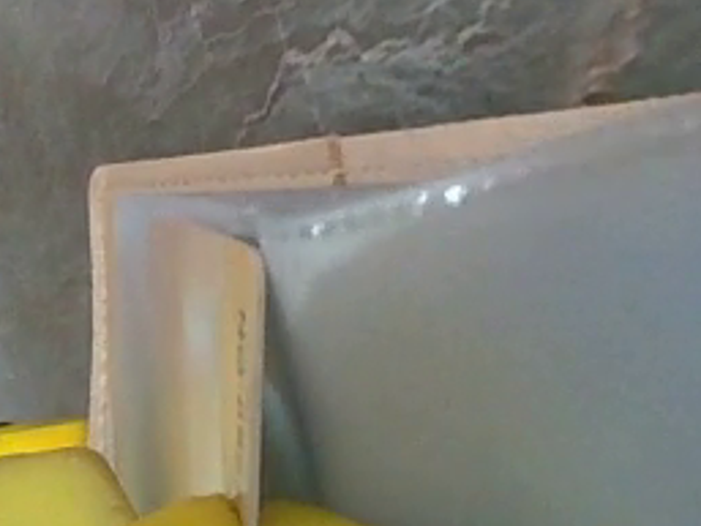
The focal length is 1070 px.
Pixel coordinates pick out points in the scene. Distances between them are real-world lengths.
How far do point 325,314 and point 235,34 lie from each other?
3.9 cm

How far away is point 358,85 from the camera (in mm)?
104

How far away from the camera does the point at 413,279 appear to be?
9.5 cm

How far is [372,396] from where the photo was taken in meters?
0.099

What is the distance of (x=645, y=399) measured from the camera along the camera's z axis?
0.077 metres

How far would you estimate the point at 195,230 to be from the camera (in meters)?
0.128

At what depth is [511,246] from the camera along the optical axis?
0.086m

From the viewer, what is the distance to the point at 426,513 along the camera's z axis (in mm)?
93

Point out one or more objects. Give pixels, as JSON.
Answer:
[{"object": "clear sleeve", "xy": [576, 358]}]

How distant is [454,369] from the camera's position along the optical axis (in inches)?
3.58

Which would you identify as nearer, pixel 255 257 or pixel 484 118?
pixel 484 118

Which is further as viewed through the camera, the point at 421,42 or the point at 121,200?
the point at 121,200

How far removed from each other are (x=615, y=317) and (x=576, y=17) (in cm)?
2.2

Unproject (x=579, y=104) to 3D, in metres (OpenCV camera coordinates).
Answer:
(0.017, -0.012, 0.081)

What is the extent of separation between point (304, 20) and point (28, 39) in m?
0.091

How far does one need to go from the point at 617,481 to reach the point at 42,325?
0.140m

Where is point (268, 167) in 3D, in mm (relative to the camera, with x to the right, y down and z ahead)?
(-9, -11, 120)

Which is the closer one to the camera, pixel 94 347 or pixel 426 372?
pixel 426 372
